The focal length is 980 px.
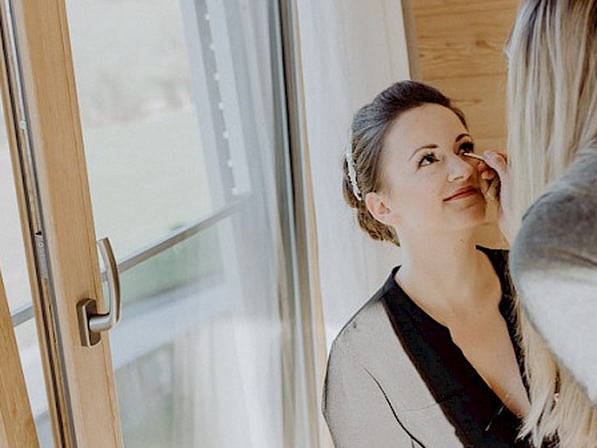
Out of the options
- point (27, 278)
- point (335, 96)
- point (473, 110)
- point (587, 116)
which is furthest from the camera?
point (473, 110)

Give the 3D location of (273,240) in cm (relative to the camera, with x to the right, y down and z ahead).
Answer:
(-5, 3, 191)

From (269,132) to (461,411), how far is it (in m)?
0.72

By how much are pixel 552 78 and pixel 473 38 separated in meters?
2.00

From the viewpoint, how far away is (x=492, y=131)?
3009mm

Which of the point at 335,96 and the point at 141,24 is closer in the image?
the point at 141,24

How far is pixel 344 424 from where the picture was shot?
135 centimetres

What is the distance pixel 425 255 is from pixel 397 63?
2.46 feet

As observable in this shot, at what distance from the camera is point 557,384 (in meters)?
1.32

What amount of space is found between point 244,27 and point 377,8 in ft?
1.07

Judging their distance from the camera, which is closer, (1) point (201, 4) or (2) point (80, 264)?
(2) point (80, 264)

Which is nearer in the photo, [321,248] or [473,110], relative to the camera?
[321,248]

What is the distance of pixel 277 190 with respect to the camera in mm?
1924

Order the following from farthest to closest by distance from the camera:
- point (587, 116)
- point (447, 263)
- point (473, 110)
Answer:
point (473, 110)
point (447, 263)
point (587, 116)

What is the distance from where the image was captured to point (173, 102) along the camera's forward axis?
1.59 meters

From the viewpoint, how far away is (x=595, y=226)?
798mm

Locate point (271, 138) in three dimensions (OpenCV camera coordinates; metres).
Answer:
(-0.05, -0.16, 1.89)

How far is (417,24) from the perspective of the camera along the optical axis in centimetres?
299

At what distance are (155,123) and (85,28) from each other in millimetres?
196

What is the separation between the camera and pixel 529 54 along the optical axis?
1.02m

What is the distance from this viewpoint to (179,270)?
1606 mm

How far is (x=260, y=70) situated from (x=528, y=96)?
89 centimetres

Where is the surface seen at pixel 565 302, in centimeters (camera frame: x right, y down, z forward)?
(22, 7, 80)
